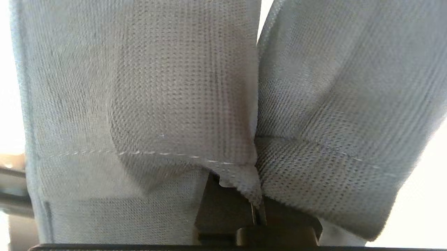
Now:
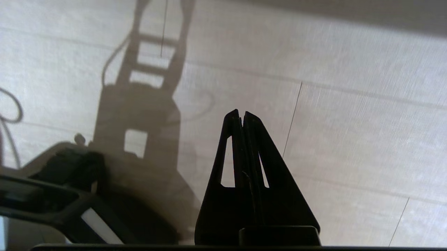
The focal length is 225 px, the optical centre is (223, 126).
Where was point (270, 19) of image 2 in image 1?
out of view
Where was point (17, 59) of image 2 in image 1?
out of view
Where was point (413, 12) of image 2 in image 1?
out of view
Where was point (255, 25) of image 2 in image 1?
out of view
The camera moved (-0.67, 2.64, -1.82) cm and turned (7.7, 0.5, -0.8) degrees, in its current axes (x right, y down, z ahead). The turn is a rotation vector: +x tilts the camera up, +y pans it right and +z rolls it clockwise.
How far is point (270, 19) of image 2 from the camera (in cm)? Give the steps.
Same point in image 1: out of view, so can't triangulate
Depth by eye ≈ 42.2 cm
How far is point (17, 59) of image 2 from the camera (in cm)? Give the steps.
Same point in image 1: out of view, so can't triangulate
Depth by eye ≈ 48.1 cm
